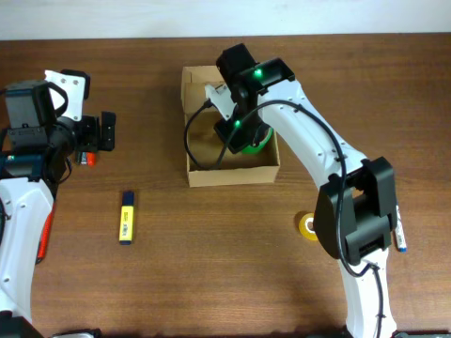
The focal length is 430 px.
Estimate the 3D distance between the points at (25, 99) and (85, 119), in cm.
14.0
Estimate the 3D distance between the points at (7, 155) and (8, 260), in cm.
15.7
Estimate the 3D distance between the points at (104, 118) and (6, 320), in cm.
39.0
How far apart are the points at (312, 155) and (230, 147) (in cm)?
25.2
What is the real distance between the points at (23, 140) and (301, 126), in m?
0.376
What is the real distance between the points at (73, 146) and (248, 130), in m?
0.299
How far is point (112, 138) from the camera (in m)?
0.726
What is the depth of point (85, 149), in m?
0.717
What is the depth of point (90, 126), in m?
0.699
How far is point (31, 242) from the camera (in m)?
0.491
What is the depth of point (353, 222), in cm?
53.3
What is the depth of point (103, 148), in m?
0.736
